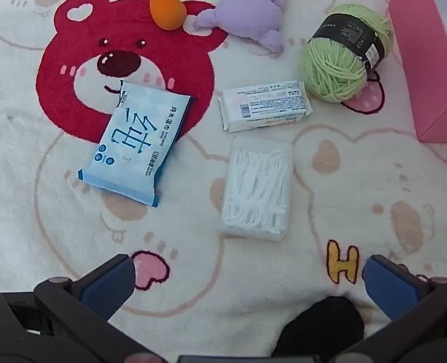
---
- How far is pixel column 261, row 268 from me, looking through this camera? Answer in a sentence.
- The picture puts pixel column 261, row 268 at a depth of 30.6 centimetres.
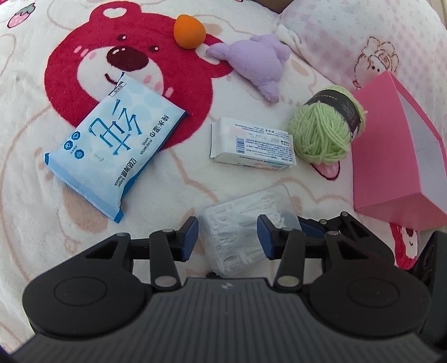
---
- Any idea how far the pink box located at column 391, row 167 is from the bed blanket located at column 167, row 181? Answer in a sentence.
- The pink box located at column 391, row 167 and the bed blanket located at column 167, row 181 are 25.3 centimetres apart.
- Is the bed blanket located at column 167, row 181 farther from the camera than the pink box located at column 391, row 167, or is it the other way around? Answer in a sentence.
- Comparing how far the bed blanket located at column 167, row 181 and the pink box located at column 391, row 167 are from the camera, the farther is the pink box.
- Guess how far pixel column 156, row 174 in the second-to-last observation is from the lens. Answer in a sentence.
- Relative to the camera, pixel column 156, row 174 in the second-to-last observation sits at a depth of 33.3 centimetres.
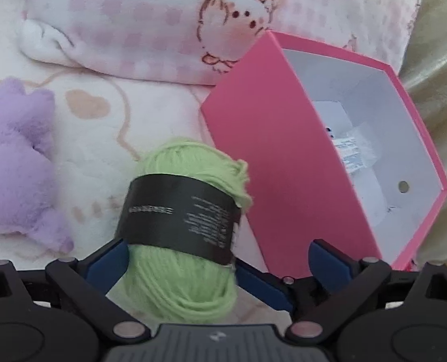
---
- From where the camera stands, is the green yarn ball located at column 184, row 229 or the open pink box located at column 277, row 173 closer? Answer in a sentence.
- In the depth comparison of the green yarn ball located at column 184, row 229 and the open pink box located at column 277, row 173, the closer one is the green yarn ball.
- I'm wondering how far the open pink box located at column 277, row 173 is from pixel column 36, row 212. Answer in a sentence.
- The 3D distance between pixel column 36, row 212 and the open pink box located at column 277, row 173 comes to 16.5 centimetres.
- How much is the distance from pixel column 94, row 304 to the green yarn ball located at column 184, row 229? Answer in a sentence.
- The green yarn ball located at column 184, row 229 lies at a distance from pixel column 94, row 304 of about 8.2 centimetres.
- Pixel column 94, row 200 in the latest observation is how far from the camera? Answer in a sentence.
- The range from the camera to pixel column 94, row 200 in the latest observation is 19.3 centimetres.
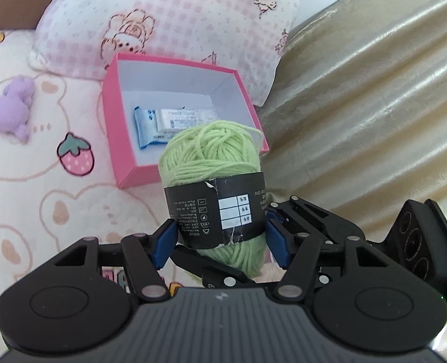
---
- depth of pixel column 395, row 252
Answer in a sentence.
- Pixel column 395, row 252 sits 13.1 centimetres from the camera.
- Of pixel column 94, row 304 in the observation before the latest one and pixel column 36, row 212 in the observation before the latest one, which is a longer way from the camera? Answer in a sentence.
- Between pixel column 94, row 304 in the observation before the latest one and pixel column 36, row 212 in the observation before the latest one, the object deeper in the scene is pixel column 36, row 212 in the observation before the latest one.
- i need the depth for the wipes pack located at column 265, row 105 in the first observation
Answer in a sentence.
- The wipes pack located at column 265, row 105 in the first observation lies at roughly 34.2 centimetres from the camera.
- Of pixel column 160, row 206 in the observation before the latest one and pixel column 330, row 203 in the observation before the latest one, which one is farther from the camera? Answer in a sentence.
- Depth comparison of pixel column 330, row 203 in the observation before the latest one and pixel column 160, row 206 in the observation before the latest one: the farther is pixel column 330, row 203 in the observation before the latest one.
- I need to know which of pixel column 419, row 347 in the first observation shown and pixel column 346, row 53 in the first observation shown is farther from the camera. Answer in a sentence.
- Of pixel column 419, row 347 in the first observation shown and pixel column 346, row 53 in the first observation shown, the camera is farther from pixel column 346, row 53 in the first observation shown.
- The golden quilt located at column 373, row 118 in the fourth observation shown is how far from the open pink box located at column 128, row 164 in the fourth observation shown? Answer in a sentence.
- Between the open pink box located at column 128, row 164 in the fourth observation shown and the golden quilt located at column 373, row 118 in the fourth observation shown, the distance is 66.3 centimetres.
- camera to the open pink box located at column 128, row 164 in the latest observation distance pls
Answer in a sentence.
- The open pink box located at column 128, row 164 in the latest observation has a depth from the camera of 29.1 centimetres.
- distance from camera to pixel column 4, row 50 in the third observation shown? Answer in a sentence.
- From the lens, pixel column 4, row 50 in the third observation shown is about 18.1 centimetres away.
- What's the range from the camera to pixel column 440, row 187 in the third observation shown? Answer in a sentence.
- The z-distance from the camera to pixel column 440, row 187 in the third observation shown is 34.4 centimetres.
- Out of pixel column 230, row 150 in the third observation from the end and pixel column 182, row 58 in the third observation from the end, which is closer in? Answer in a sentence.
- Between pixel column 230, row 150 in the third observation from the end and pixel column 182, row 58 in the third observation from the end, the one more in the foreground is pixel column 230, row 150 in the third observation from the end.
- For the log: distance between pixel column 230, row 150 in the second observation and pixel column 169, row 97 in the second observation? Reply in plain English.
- Straight-line distance, pixel column 230, row 150 in the second observation to pixel column 169, row 97 in the second observation: 8.6 centimetres.
